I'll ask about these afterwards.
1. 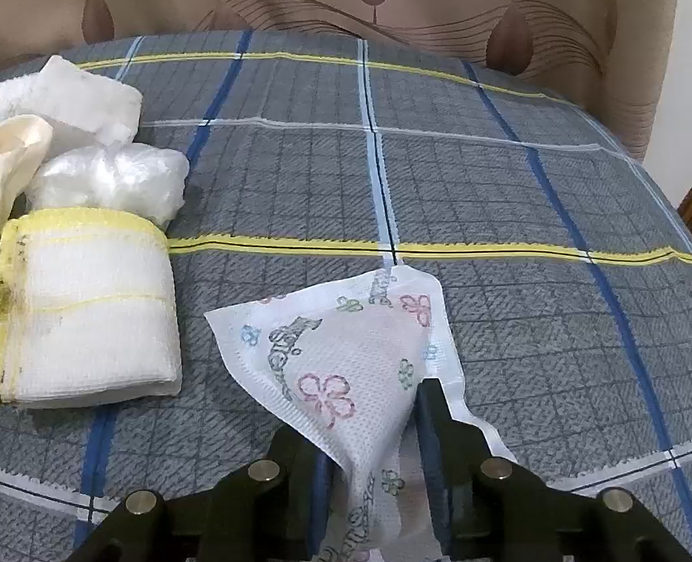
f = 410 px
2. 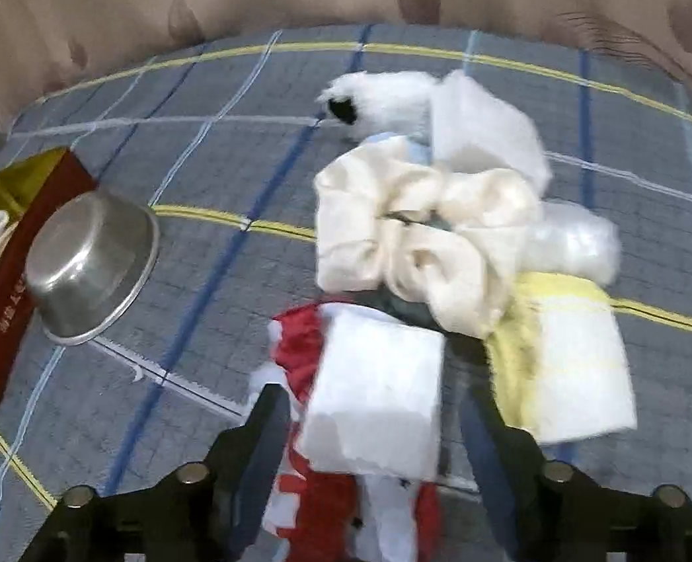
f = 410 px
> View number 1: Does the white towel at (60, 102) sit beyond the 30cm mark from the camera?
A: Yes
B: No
B: No
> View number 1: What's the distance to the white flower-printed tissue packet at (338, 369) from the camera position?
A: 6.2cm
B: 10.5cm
B: 10.5cm
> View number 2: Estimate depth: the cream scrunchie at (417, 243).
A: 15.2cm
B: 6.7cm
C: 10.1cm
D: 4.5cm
A: 15.2cm
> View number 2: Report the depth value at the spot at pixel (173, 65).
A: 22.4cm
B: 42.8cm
B: 42.8cm
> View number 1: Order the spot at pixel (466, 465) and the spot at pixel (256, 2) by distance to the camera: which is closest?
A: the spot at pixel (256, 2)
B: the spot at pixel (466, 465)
B: the spot at pixel (466, 465)
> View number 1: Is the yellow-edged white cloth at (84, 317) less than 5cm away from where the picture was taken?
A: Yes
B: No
B: No
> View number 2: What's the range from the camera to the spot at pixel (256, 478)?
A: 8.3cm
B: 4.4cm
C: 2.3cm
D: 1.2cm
A: 8.3cm
